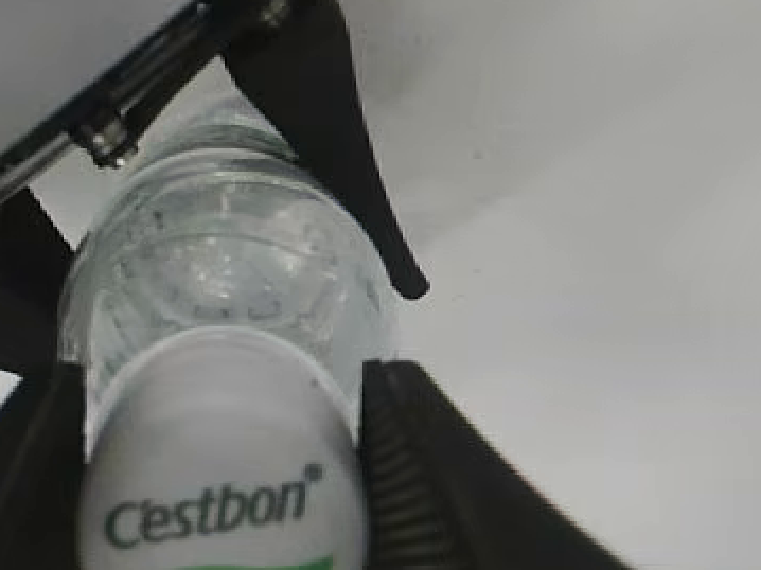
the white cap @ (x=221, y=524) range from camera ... 10 cm
